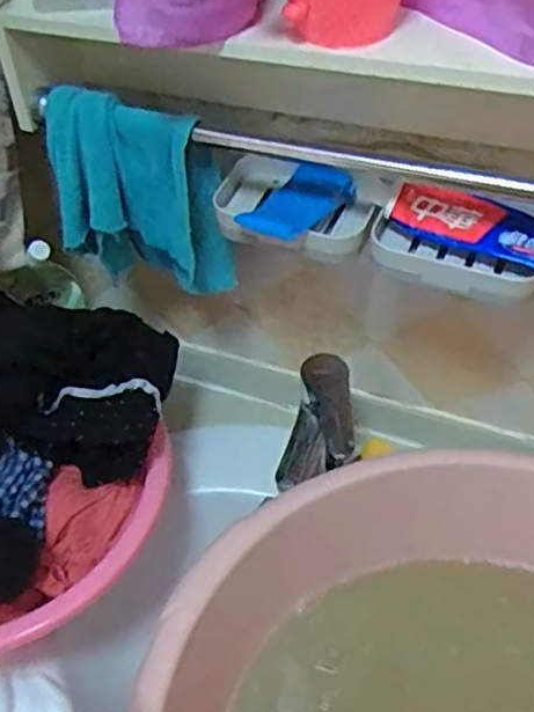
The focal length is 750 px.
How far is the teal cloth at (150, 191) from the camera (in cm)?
64.8
